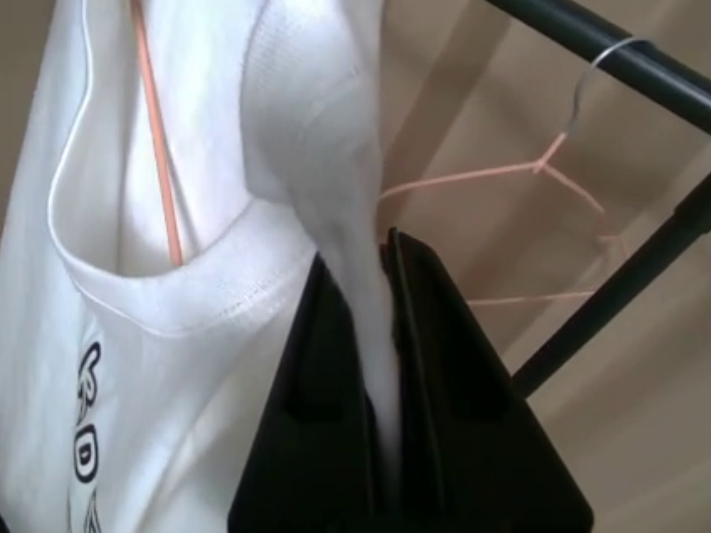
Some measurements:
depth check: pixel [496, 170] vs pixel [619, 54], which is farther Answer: pixel [496, 170]
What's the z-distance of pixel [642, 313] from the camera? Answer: 579 mm
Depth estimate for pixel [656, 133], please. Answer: 502 mm
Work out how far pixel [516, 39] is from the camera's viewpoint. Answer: 518 mm
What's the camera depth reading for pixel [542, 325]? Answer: 652 mm
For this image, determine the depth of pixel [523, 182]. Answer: 580 mm
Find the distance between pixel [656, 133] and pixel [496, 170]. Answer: 151 mm
